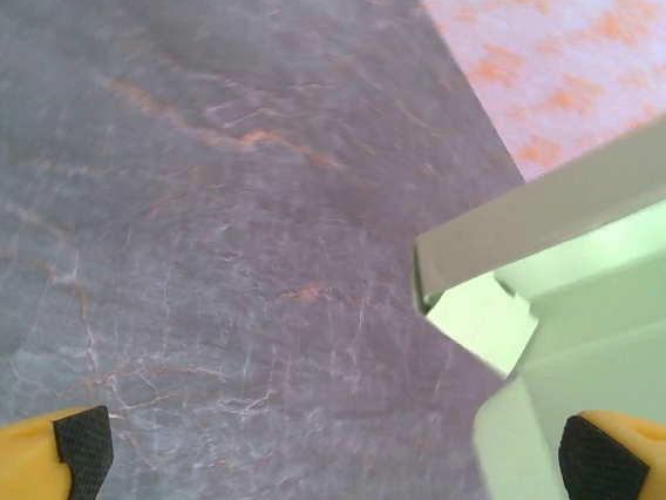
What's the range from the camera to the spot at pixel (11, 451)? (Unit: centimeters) 7.0 centimeters.
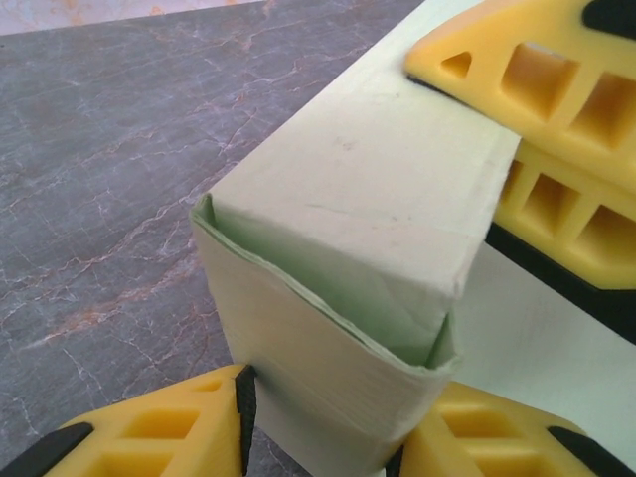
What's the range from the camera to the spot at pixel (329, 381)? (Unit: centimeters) 6.9 centimeters.
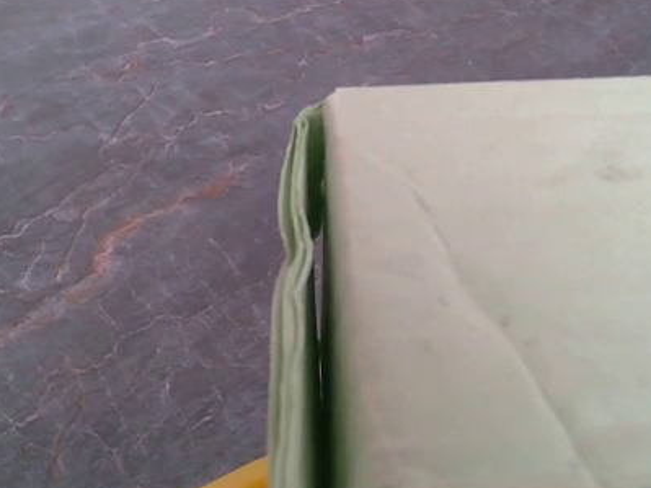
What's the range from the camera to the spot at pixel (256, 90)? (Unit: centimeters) 34.8 centimeters.
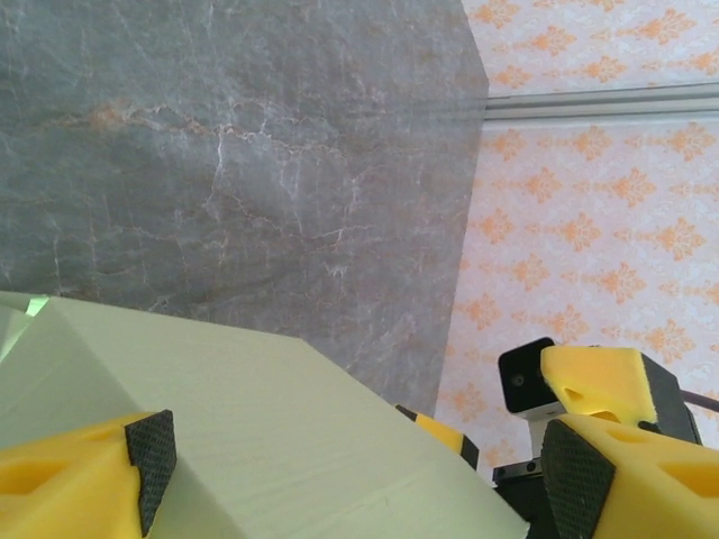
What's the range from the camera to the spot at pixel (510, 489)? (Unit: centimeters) 23.6 centimeters.
